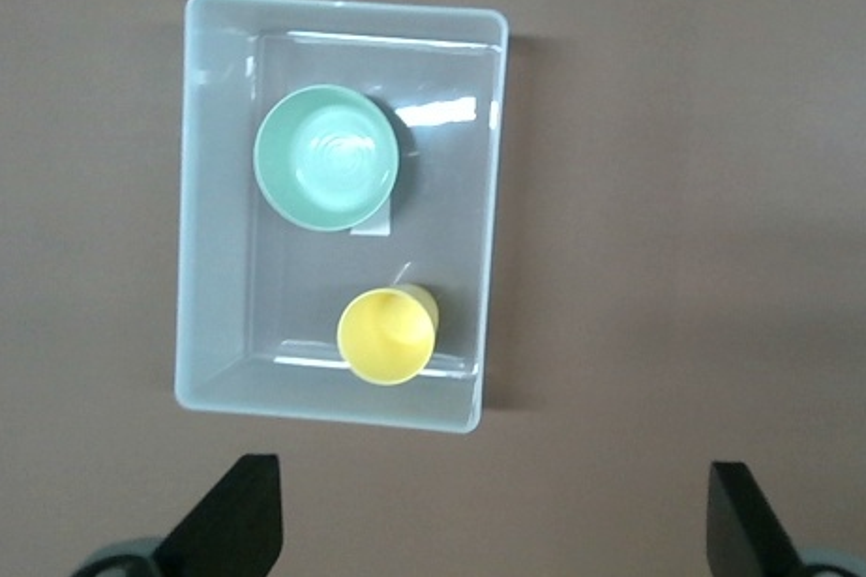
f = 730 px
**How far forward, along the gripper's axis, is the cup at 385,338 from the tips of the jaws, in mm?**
I'd say 416 mm.

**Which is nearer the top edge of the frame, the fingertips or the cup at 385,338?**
The cup at 385,338 is closer to the top edge than the fingertips.

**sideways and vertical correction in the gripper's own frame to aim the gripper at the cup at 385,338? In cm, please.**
Move 11.7 cm left and 6.4 cm down.

